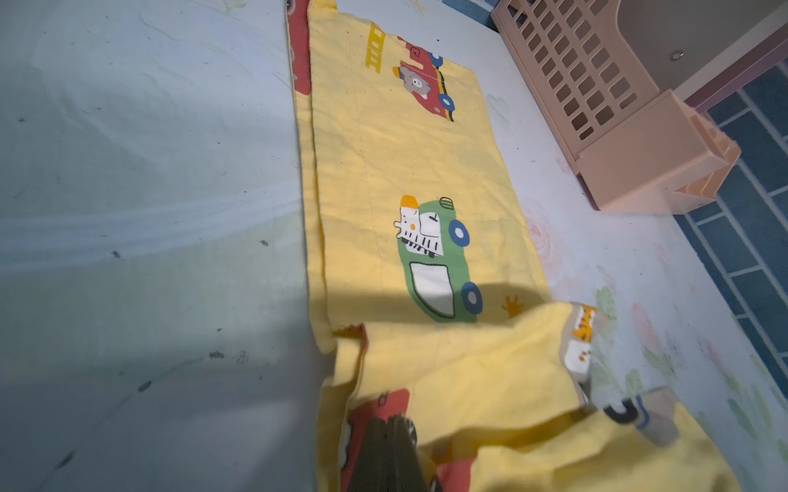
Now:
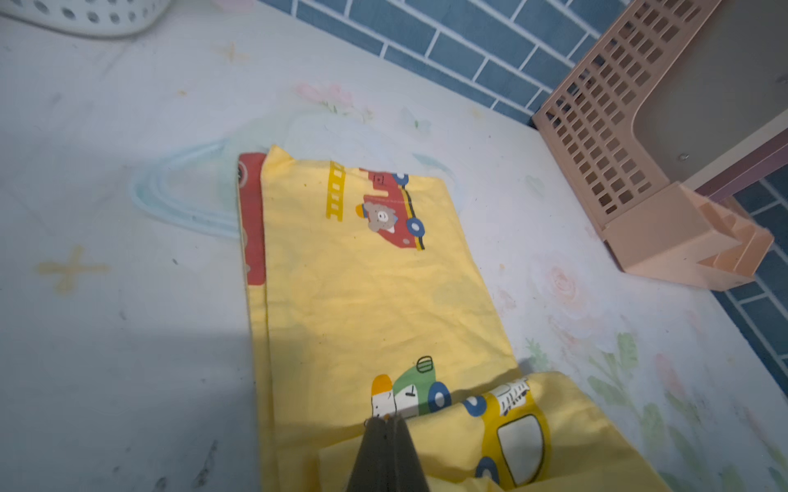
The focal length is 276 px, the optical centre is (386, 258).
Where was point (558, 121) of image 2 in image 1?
[523, 16]
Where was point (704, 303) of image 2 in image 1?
[669, 231]
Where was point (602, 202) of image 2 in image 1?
[576, 124]
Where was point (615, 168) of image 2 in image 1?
[593, 77]
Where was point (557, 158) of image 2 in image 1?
[523, 68]
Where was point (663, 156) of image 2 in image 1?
[652, 56]
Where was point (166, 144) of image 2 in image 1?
out of view
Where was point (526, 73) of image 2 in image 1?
out of view
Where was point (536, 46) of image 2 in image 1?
out of view
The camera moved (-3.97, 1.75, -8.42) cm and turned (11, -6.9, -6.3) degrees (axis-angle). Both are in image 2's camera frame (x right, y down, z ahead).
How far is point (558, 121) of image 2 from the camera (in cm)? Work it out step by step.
In image 1: (523, 16)
Lens distortion: small, but non-square pixels can throw off triangulation
Depth ≈ 47.1 cm
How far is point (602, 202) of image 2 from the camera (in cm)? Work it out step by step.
In image 1: (576, 124)
Lens distortion: small, but non-square pixels can throw off triangulation
Depth ≈ 38.9 cm
